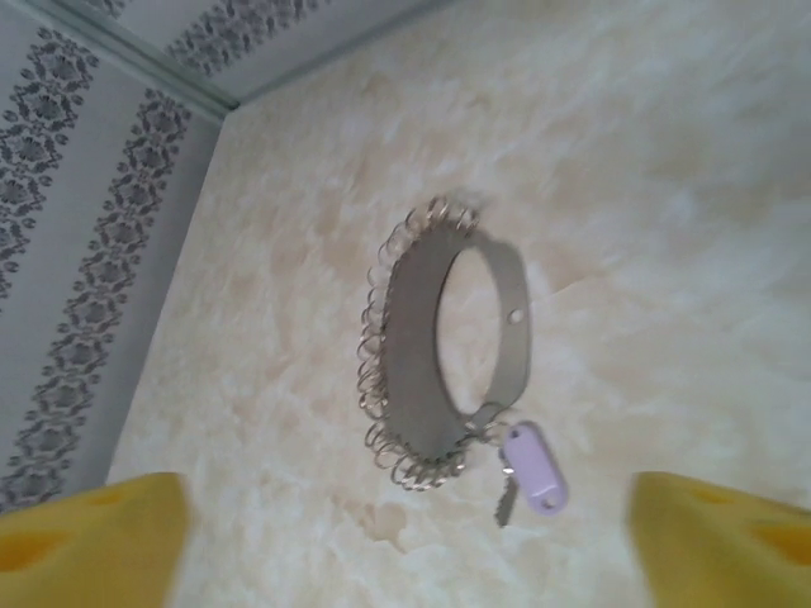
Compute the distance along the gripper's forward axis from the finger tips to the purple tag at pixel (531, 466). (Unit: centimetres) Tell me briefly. 14cm along the approach axis.
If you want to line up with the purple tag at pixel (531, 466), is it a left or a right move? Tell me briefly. Right, I think.
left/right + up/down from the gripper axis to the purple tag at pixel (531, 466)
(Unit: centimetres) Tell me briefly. Go 7cm to the right and 12cm down.
